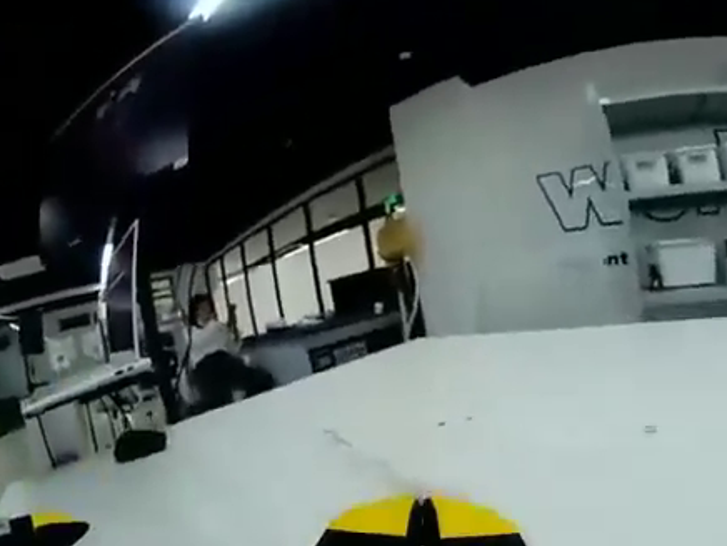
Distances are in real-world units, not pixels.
Operator: Between pixel 219,278 and pixel 157,431, how far is it?
Robot: approx. 5.27 m
Operator: Not the pixel distance, the real one: how far is pixel 597,538 from pixel 459,181?
Robot: approx. 2.73 m
Operator: How far is pixel 507,227 from me, looking through this camera?
Robot: approx. 2.45 m
Operator: Depth estimate for pixel 219,278, please.
Robot: approx. 5.33 m
